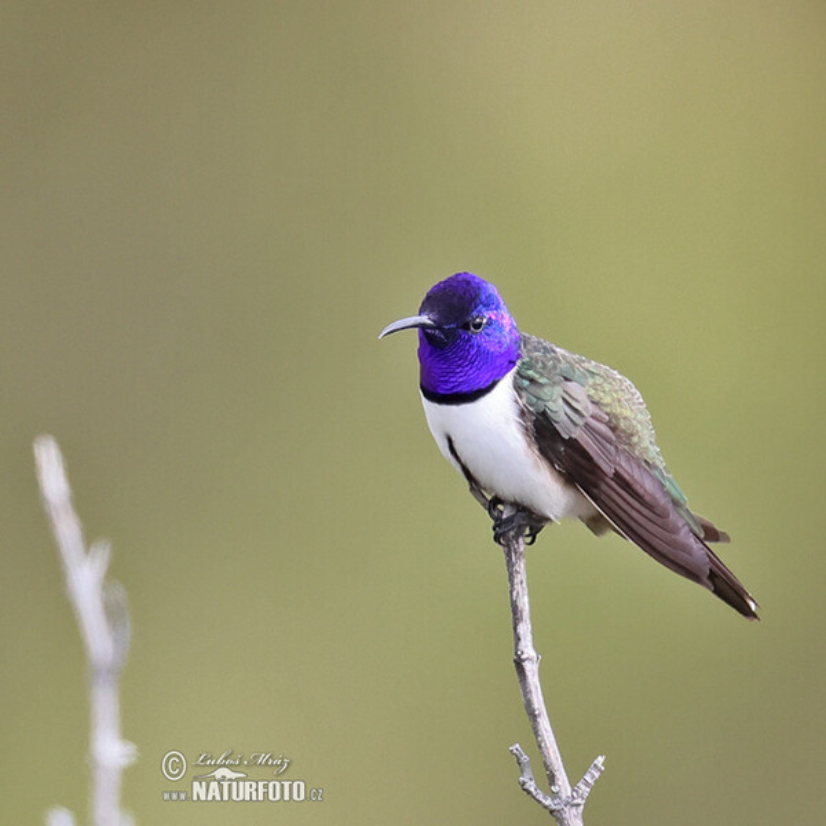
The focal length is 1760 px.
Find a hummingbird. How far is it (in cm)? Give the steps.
Location: (552, 435)
Edge pixels: (409, 317), (756, 614)
Apparent span = √((756 - 409)² + (614 - 317)²) = 457 px
Real span ≈ 11.3 cm
Distance = focal length × real span / apparent span = 1760 × 11.3 / 457 = 43.5 cm
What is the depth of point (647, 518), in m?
0.43
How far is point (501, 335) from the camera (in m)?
0.43
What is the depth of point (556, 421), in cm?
43.4
